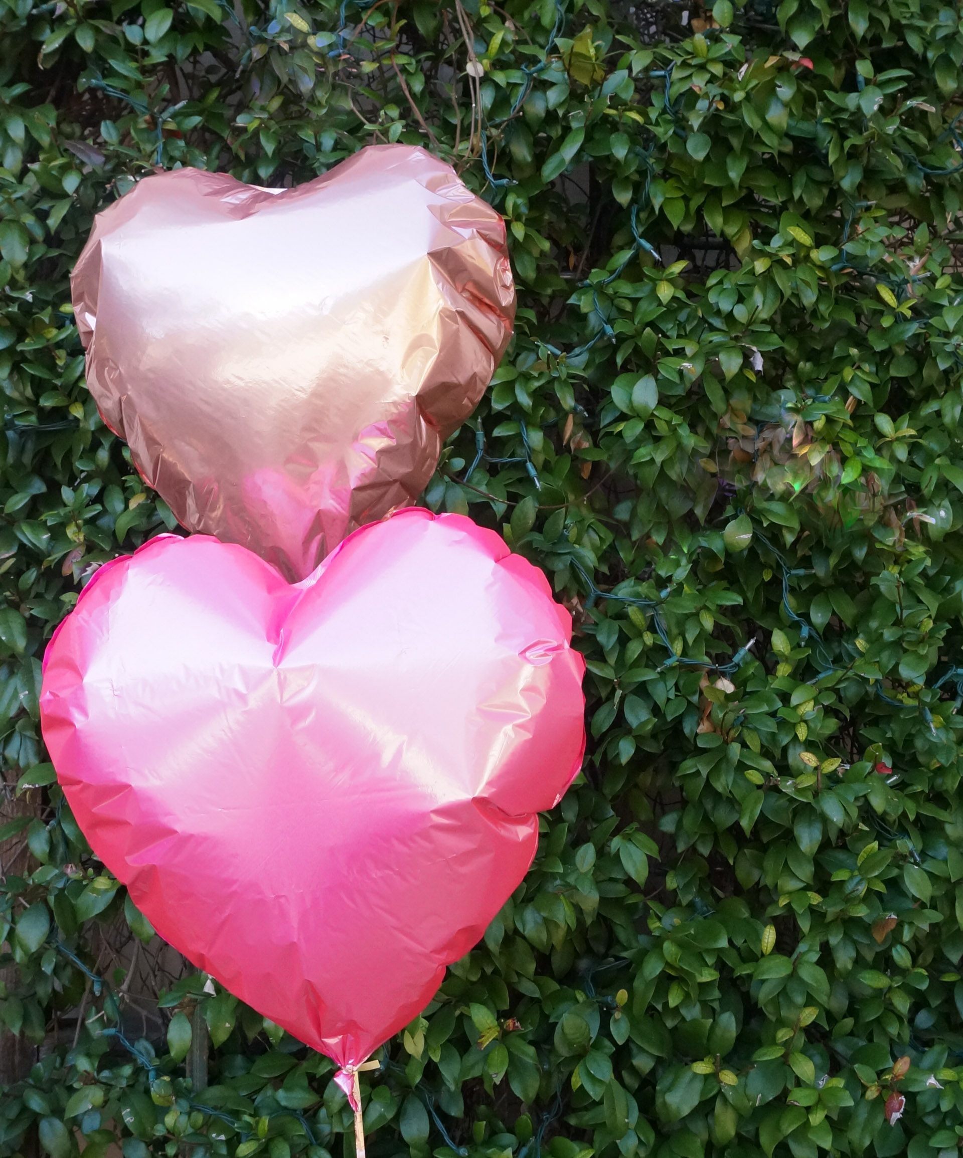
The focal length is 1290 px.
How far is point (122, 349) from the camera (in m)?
1.04
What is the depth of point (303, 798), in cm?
91.7
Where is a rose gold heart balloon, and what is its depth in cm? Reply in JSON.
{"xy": [292, 343], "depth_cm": 101.1}
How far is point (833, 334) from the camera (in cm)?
148.2
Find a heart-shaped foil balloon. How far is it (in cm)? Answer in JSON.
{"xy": [318, 758], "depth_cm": 91.9}
